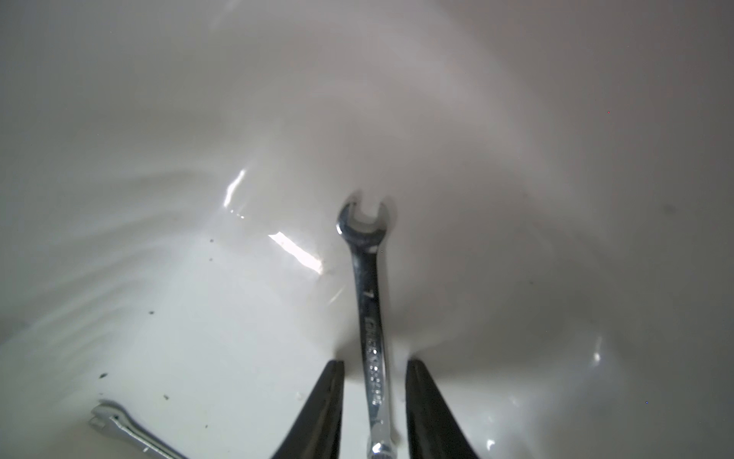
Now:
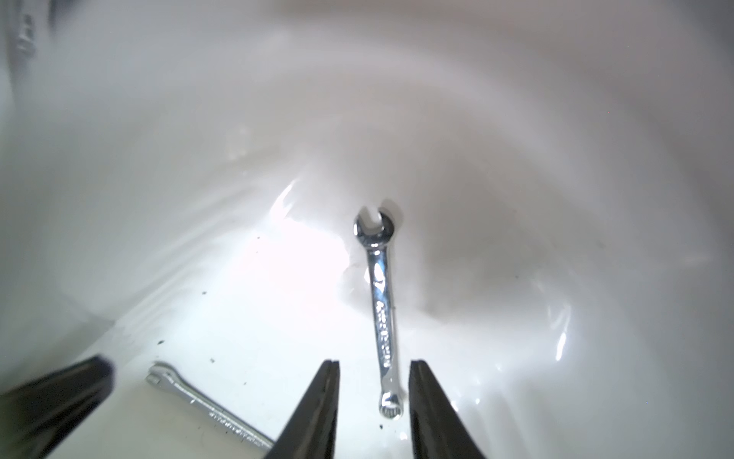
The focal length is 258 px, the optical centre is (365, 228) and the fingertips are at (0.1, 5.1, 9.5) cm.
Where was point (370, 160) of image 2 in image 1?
[353, 145]
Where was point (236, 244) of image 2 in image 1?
[184, 249]
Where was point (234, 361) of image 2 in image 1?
[192, 397]
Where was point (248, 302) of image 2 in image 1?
[205, 324]
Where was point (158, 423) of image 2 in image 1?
out of view
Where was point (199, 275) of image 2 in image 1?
[139, 289]
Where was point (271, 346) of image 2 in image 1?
[236, 380]
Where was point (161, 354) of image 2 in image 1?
[105, 391]
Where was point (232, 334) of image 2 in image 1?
[189, 366]
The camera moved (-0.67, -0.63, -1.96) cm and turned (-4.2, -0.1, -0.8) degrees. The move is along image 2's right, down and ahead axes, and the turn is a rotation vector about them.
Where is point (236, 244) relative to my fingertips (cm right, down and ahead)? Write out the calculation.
Match in image 1: (184, 249)
Lens distortion: small
With the camera's turn undone = (184, 249) rotated by (4.2, 0.1, 0.8) degrees = (185, 228)
Parallax in x = 185 - 236 = -51 px
Pixels from centre = 185 - 365 = -180 px
Depth = (focal length * move right - pixels from centre * move ahead) / parallax = (258 * (-0.67) - (-180) * (-1.96)) / (-51) = (-172.86 - 352.8) / (-51) = -525.66 / (-51) = 10.3 cm
Right of the camera = (x - centre x) * depth / focal length = (236 - 365) * 10.3 / 258 = -5.2 cm
Down from the camera = (y - centre y) * depth / focal length = (244 - 228) * 10.3 / 258 = 0.6 cm
From the fingertips = (right, down, depth) - fingertips = (-5.2, 0.6, 10.3) - (0.1, 5.1, 9.5) = (-5.3, -4.5, 0.8) cm
Between the fingers? no
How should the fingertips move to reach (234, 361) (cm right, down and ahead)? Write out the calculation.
Match in image 1: (192, 397)
Lens distortion: small
With the camera's turn undone = (192, 397) rotated by (4.2, 0.1, 0.8) degrees = (198, 369)
Parallax in x = 198 - 234 = -36 px
Pixels from centre = 198 - 365 = -167 px
Depth = (focal length * move right - pixels from centre * move ahead) / parallax = (258 * (-0.67) - (-167) * (-1.96)) / (-36) = (-172.86 - 327.32) / (-36) = -500.18 / (-36) = 13.9 cm
Right of the camera: about -7.1 cm
Down from the camera: about 6.7 cm
From the fingertips = (right, down, depth) - fingertips = (-7.1, 6.7, 13.9) - (0.1, 5.1, 9.5) = (-7.2, 1.6, 4.4) cm
Between the fingers? no
